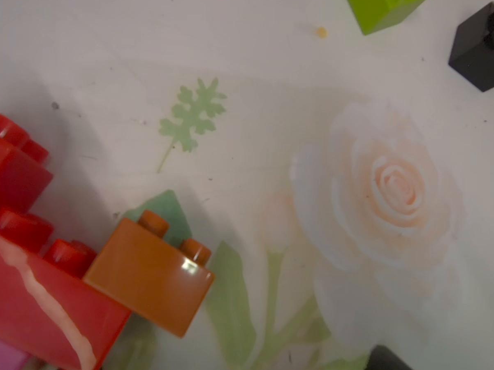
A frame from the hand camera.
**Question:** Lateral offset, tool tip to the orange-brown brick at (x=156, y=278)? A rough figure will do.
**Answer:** left by 2 cm

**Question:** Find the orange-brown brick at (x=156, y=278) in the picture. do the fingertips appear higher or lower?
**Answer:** lower

